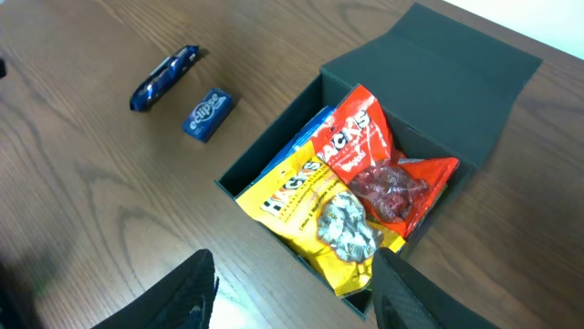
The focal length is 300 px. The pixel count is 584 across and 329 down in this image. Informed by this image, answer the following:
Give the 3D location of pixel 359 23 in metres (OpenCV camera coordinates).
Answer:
(0.113, -0.226, 0.477)

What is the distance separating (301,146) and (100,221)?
0.984 feet

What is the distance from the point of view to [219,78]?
1.549 feet

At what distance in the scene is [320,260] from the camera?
0.293 meters

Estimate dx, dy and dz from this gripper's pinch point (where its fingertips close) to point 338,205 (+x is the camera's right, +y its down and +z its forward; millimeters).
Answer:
(53, 10, 217)

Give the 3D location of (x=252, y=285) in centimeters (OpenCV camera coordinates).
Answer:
(-4.4, 14.6, 35.2)

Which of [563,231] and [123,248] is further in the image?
[123,248]

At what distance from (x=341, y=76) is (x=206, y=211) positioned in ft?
0.798

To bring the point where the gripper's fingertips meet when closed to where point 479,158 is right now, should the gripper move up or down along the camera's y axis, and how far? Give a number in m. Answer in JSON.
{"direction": "up", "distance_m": 0.039}

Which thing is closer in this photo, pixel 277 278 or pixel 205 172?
pixel 277 278

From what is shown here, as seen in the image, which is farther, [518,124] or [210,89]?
[210,89]

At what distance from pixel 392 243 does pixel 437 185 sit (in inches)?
3.01

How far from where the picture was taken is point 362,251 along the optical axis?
0.293 meters

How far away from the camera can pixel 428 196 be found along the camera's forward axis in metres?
0.302

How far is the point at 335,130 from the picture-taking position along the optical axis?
343 millimetres

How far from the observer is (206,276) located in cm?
8.6

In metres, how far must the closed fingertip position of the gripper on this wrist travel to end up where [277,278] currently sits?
0.276

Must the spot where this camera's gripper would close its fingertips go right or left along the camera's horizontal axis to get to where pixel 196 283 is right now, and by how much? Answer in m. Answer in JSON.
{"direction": "left", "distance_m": 0.024}

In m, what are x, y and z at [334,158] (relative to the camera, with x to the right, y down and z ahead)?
(0.052, -0.005, 0.339)

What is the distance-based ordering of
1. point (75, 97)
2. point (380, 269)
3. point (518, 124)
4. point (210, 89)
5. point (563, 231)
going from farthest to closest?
point (75, 97)
point (210, 89)
point (518, 124)
point (563, 231)
point (380, 269)

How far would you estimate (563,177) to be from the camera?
0.351 meters

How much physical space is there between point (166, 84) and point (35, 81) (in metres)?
0.266

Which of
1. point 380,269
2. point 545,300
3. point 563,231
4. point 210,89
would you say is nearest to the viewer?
point 380,269

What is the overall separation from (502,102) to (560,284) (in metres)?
0.225

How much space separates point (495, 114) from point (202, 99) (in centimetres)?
41.2

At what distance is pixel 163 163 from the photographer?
1.405 feet

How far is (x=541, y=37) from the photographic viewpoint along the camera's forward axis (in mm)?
423
